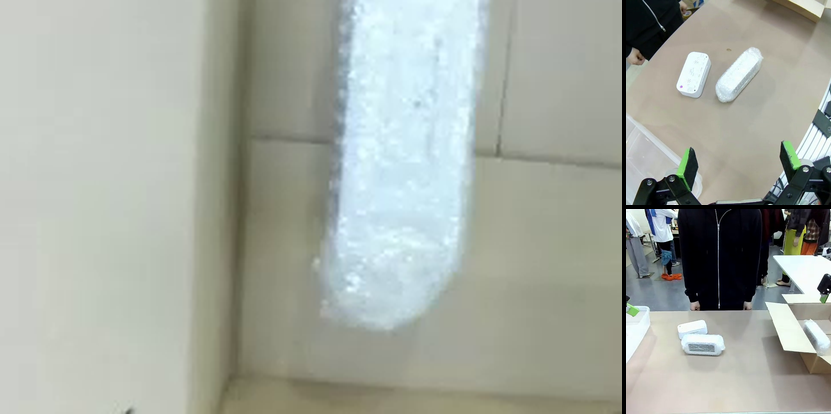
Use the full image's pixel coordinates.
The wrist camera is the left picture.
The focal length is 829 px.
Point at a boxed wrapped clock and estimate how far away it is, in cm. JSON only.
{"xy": [401, 104], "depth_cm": 31.0}
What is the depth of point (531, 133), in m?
0.389
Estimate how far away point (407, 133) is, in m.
0.312
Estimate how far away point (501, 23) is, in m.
0.378
